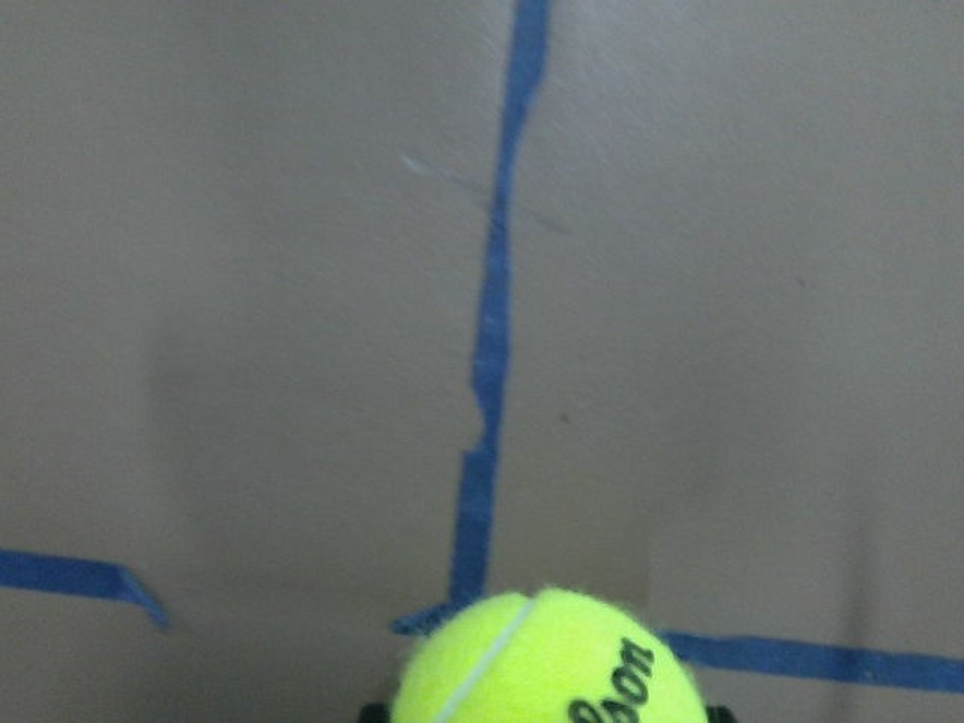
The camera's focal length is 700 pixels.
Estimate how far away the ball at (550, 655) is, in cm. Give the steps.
Physical size: about 5.3 cm
Edge pixels: (413, 655), (674, 655)
Apparent size = 674 - 413 = 261 px
Distance = focal length * physical size / apparent size = 700 * 5.3 / 261 = 14.2 cm
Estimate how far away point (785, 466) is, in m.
0.190
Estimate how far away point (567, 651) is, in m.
0.131
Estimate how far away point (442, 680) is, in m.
0.133
